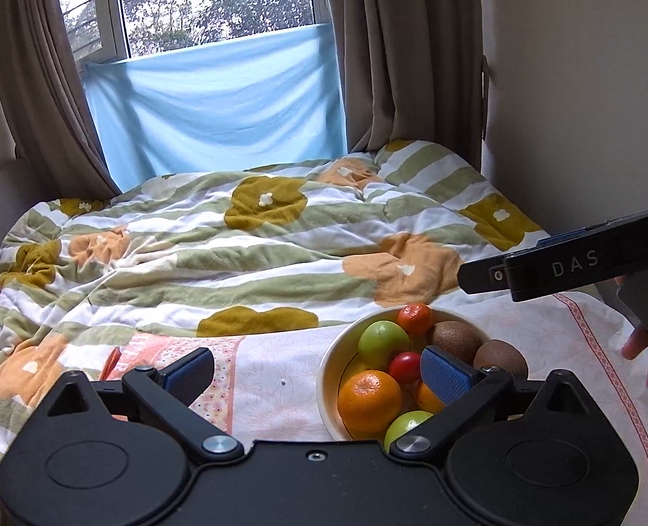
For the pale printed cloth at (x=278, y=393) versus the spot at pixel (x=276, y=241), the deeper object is the spot at pixel (x=276, y=241).
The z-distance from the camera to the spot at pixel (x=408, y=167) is 109.3 cm.
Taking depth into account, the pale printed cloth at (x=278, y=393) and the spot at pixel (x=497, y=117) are 135.0 cm apart.
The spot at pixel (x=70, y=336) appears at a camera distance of 64.9 cm.
